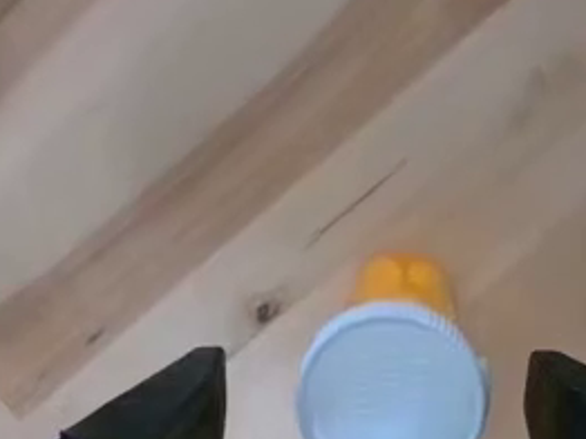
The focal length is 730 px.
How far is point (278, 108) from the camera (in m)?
0.151
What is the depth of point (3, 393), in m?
0.168
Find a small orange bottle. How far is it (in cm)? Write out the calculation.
Location: (385, 388)
Endpoints: (323, 325), (482, 435)
Size in pixels = √((482 − 323)² + (435 − 325)²) = 193 px
Actual size ≈ 2.5 cm
Depth = focal length × actual size ÷ size in pixels = 730 × 2.5 ÷ 193 = 9.5 cm
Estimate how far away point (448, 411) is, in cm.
9.5
